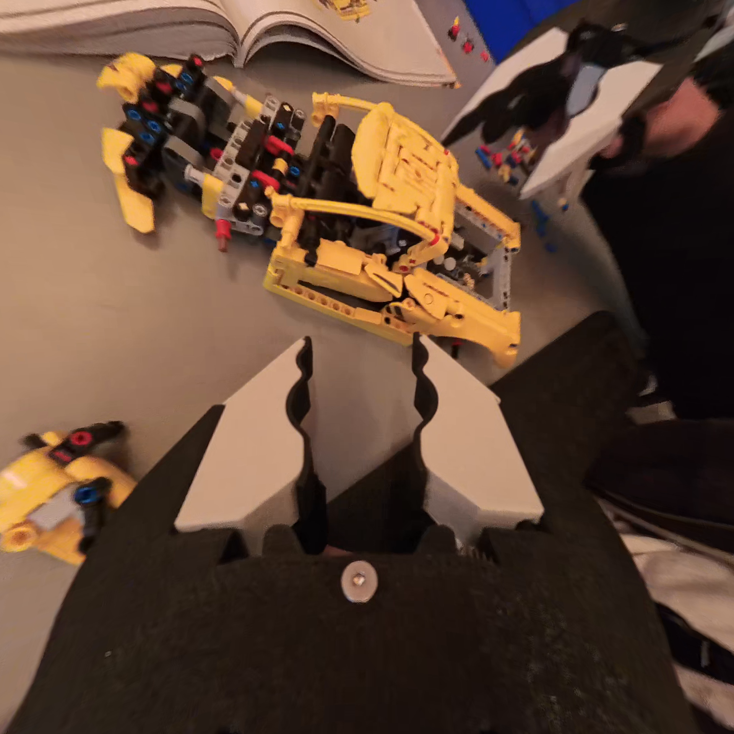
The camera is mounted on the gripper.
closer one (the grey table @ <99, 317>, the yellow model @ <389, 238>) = grey table
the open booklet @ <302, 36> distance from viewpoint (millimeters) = 213
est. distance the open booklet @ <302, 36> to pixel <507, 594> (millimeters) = 319
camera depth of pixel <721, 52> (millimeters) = 998
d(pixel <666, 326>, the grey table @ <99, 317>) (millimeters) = 473
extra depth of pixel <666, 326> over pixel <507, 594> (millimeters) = 276
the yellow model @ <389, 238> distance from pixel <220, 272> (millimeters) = 94
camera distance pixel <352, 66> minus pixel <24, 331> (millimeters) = 126
